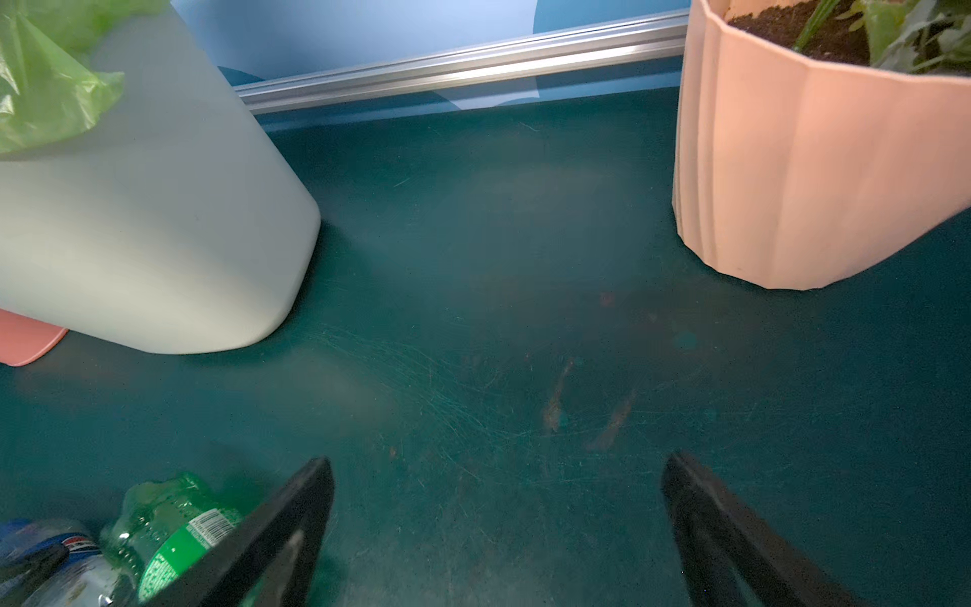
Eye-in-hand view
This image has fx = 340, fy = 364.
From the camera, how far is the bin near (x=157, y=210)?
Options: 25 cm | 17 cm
25 cm
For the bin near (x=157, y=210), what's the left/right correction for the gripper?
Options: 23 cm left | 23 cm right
23 cm left
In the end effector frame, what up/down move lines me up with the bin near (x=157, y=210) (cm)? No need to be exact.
2 cm up
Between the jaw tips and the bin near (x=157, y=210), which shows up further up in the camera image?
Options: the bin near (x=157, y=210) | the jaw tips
the bin near (x=157, y=210)
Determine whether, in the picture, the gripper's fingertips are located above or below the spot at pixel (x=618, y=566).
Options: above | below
above
